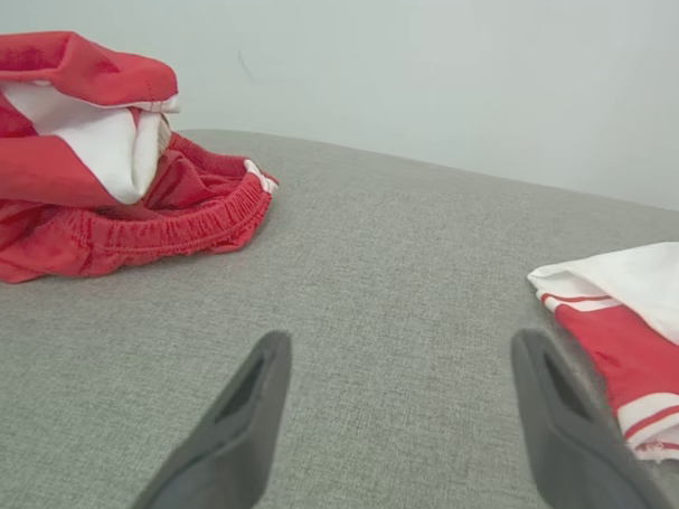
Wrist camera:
The distance between the camera and pixel x=433, y=208 comes out to 38.9 centimetres.
The distance between the lens and pixel x=309, y=9 is 63.8 centimetres.
Of the pair pixel x=659, y=8 and pixel x=217, y=430, the one farther out is pixel x=659, y=8.
In this image, the depth of pixel x=106, y=482 is roughly 19.8 centimetres.
In this image, the depth of pixel x=609, y=374 is roughly 23.0 centimetres.
